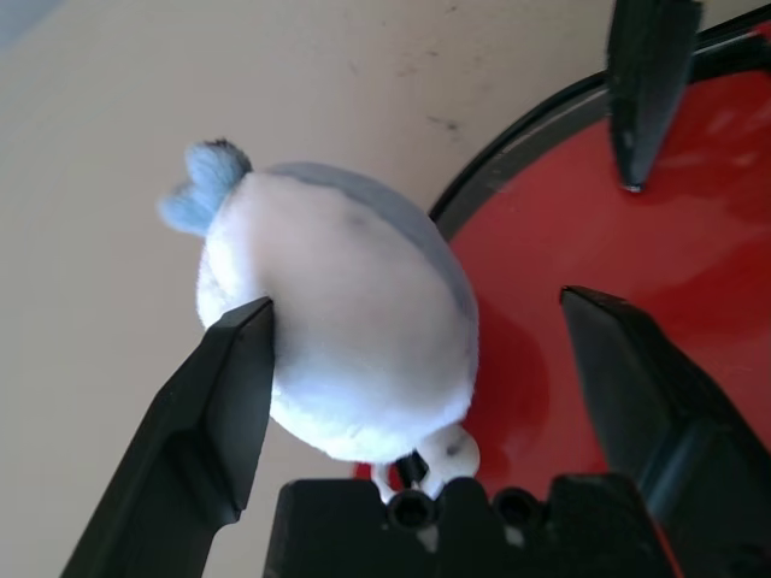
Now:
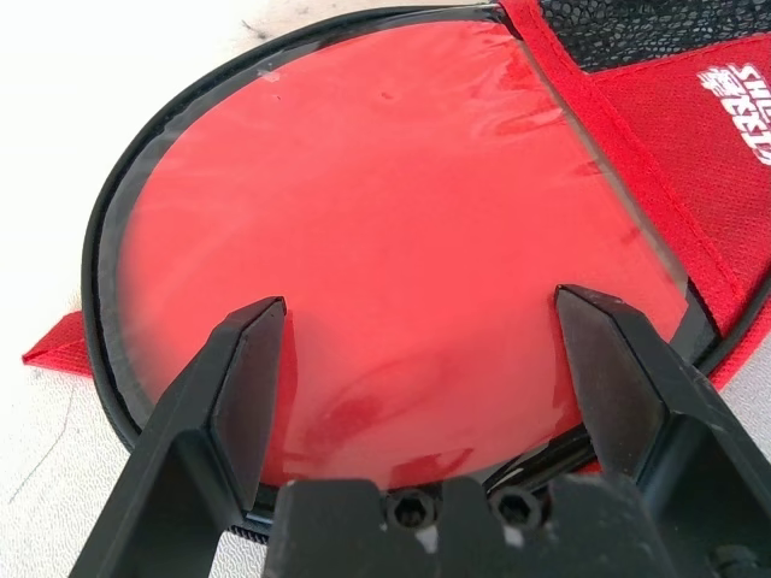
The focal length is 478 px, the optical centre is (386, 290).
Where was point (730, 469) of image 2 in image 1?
on the gripper
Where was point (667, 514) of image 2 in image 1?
on the gripper
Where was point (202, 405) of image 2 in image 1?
on the gripper
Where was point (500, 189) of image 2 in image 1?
out of view
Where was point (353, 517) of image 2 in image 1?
on the gripper
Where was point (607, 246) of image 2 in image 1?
out of view
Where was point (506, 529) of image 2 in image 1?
on the gripper
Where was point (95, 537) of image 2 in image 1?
on the gripper
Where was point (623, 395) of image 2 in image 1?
on the gripper
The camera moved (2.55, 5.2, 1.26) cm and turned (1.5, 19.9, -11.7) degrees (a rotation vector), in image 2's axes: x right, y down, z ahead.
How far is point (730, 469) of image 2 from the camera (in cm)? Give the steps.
In image 1: it moves with the camera, so can't triangulate
Estimated depth ≈ 6.7 cm
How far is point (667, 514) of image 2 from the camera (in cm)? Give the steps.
In image 1: it moves with the camera, so can't triangulate
Estimated depth ≈ 7.9 cm
